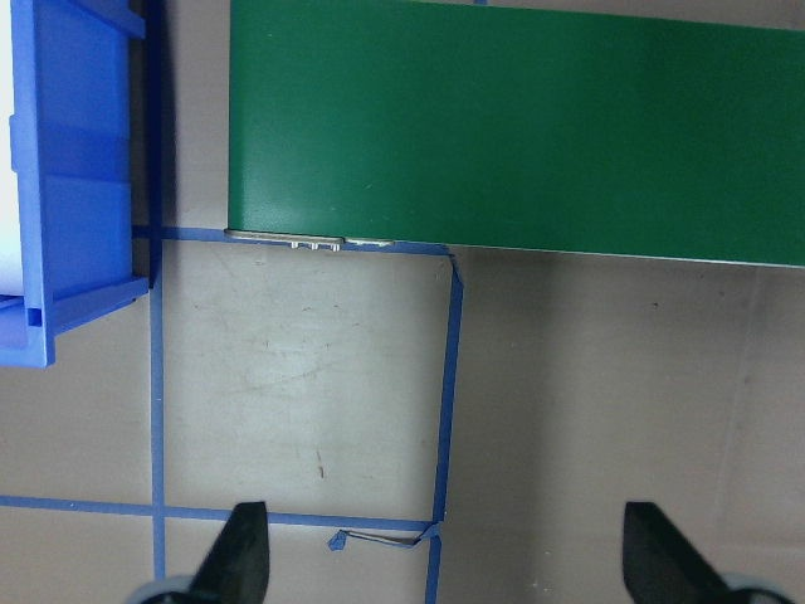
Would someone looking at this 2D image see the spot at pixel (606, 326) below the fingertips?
no
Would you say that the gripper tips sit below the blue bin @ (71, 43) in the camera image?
yes
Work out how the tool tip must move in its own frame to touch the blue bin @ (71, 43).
left by 21.7 cm, then up by 19.3 cm, then forward by 21.3 cm
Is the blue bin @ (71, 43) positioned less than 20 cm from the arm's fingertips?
no
